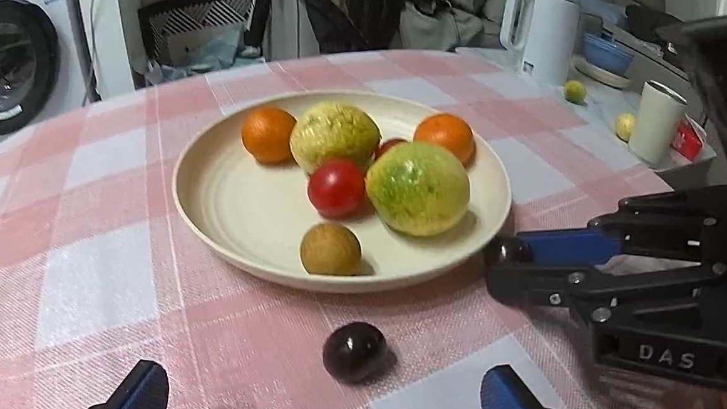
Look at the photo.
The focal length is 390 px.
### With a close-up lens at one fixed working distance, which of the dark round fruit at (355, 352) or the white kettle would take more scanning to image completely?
the white kettle

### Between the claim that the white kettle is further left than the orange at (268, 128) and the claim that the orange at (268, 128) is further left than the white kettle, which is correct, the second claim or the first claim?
the second claim

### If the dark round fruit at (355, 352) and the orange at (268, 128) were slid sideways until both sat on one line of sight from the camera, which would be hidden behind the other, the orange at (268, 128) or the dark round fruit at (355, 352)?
the orange

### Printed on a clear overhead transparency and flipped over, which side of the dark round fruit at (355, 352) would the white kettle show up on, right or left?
left

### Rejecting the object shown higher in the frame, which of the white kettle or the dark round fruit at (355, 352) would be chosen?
the dark round fruit

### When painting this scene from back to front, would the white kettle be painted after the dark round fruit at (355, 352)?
no

